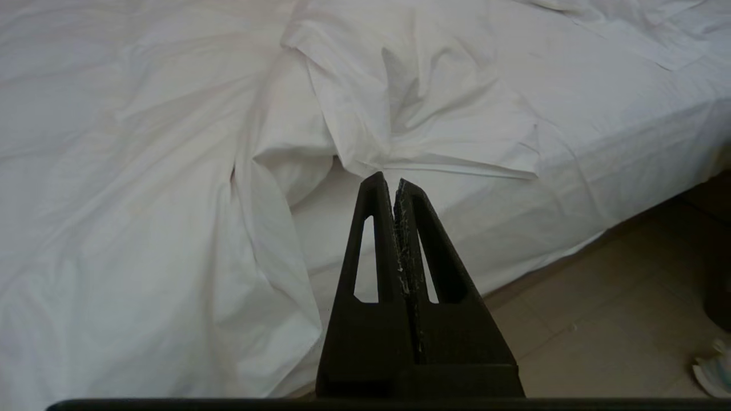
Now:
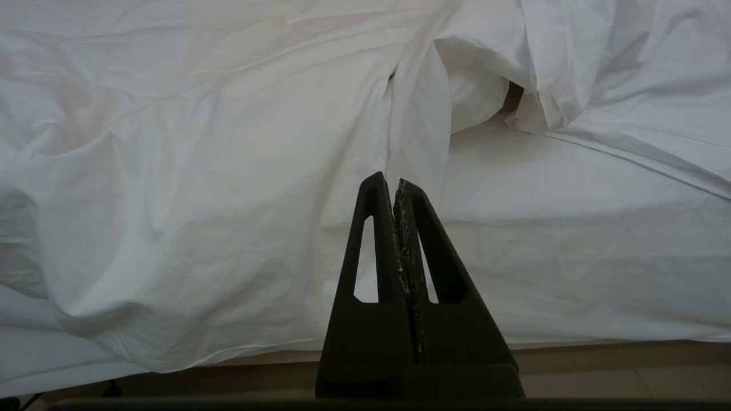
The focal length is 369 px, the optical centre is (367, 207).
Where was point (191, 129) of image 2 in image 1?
[64, 299]
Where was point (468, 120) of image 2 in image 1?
[308, 187]
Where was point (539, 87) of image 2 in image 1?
[344, 161]
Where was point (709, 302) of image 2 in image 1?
[527, 245]
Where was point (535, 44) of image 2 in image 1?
[333, 125]
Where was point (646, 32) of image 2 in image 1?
[417, 75]
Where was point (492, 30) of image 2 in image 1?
[296, 127]
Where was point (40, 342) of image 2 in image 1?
out of view
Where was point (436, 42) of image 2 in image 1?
[255, 159]
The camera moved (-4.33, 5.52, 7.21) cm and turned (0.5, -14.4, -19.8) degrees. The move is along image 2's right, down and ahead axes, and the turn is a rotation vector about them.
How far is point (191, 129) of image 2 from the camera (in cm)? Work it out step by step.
Match in image 1: (64, 299)
Lens distortion: small
Without the rotation = (64, 299) rotated by (-0.5, 14.4, 19.8) degrees = (183, 211)
Parallax in y = 211 - 129 = 82 px
Pixels from centre = 211 - 207 = 4 px
Depth = (focal length * move down - pixels from centre * move ahead) / parallax = (369 * 5.52 - 4 * 7.21) / 82 = (2036.88 - 28.84) / 82 = 2008.04 / 82 = 24.5 cm
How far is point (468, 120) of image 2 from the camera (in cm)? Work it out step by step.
Match in image 1: (308, 187)
Lens distortion: small
Without the rotation = (308, 187) rotated by (-0.5, 14.4, 19.8) degrees = (409, 187)
Parallax in y = 187 - 120 = 67 px
Pixels from centre = 187 - 207 = -20 px
Depth = (focal length * move down - pixels from centre * move ahead) / parallax = (369 * 5.52 - (-20) * 7.21) / 67 = (2036.88 - (-144.2)) / 67 = 2181.08 / 67 = 32.6 cm
